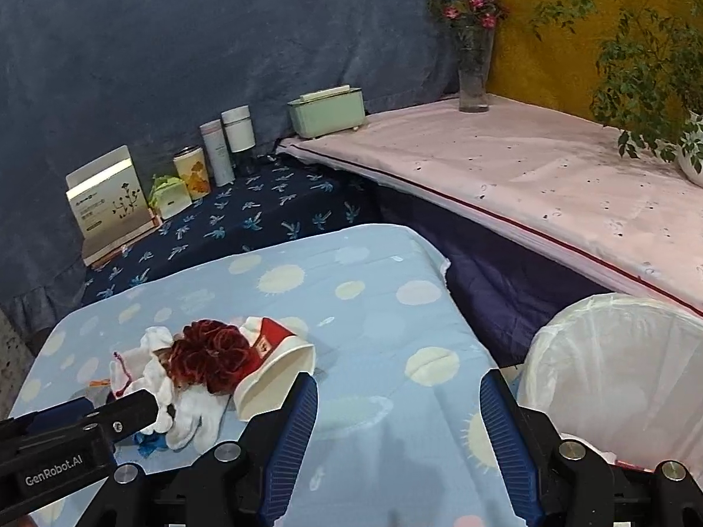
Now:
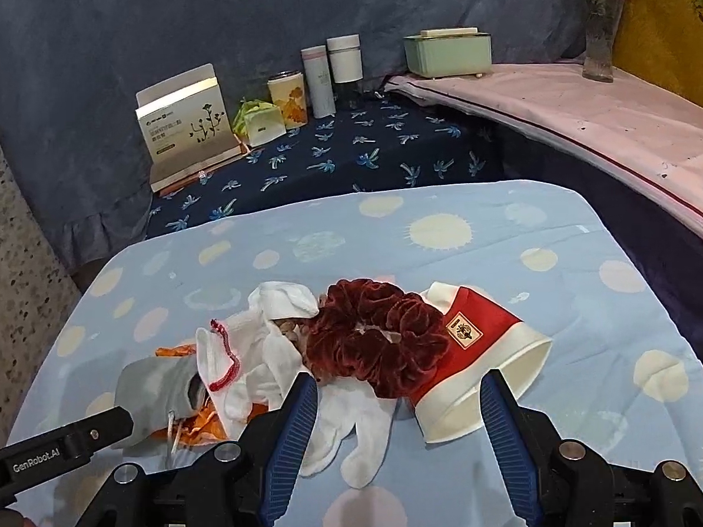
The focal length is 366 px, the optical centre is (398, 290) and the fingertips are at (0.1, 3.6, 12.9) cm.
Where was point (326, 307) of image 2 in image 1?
[179, 339]
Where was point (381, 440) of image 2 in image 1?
[215, 423]
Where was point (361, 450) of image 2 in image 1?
[203, 430]
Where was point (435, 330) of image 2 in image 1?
[235, 346]
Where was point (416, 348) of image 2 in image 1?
[224, 358]
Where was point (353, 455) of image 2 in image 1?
[199, 433]
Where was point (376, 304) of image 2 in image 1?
[208, 335]
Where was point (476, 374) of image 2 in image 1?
[261, 372]
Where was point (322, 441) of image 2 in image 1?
[183, 427]
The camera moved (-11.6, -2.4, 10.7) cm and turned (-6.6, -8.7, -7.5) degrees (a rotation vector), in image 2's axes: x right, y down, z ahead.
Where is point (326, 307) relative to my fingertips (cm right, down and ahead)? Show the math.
Same point in image 1: (179, 339)
Lens distortion: too large to triangulate
Depth by eye ≈ 22.0 cm
Right of the camera = (x - centre x) · depth / focal length = (326 - 398) · 22.0 / 366 = -4.3 cm
Down from the camera = (y - centre y) · depth / focal length = (307 - 290) · 22.0 / 366 = 1.0 cm
Offset = (right, down, depth) - fingertips = (-4.3, 1.0, 22.0) - (0.1, 3.6, 12.9) = (-4.4, -2.6, 9.1) cm
Would the fingertips close on that exact spot? no
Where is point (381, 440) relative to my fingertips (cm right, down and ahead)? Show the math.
Same point in image 1: (215, 423)
Lens distortion: too large to triangulate
Depth by eye ≈ 19.7 cm
Right of the camera ≈ -1.0 cm
Down from the camera ≈ 8.6 cm
Offset = (right, down, depth) - fingertips = (-1.0, 8.6, 19.7) - (0.1, 3.6, 12.9) = (-1.1, 5.0, 6.8) cm
Would the fingertips close on that exact spot? no
